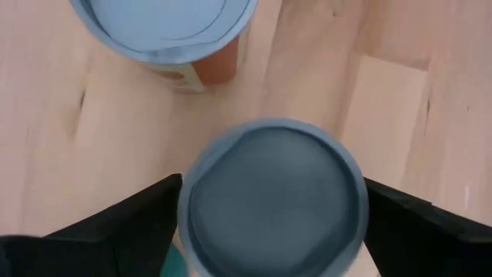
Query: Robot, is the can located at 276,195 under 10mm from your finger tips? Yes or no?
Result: No.
